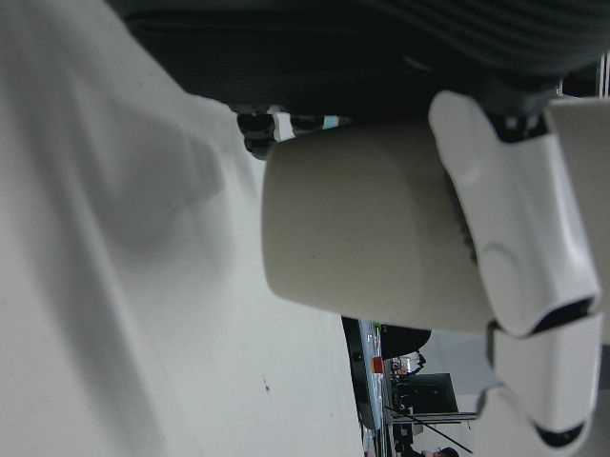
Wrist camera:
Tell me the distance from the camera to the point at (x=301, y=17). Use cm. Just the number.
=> 7.3
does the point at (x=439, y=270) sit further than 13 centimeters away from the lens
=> Nope.
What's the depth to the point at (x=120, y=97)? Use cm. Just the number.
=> 15.7
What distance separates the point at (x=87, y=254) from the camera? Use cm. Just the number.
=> 13.2
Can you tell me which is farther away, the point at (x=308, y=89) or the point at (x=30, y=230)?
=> point at (x=30, y=230)
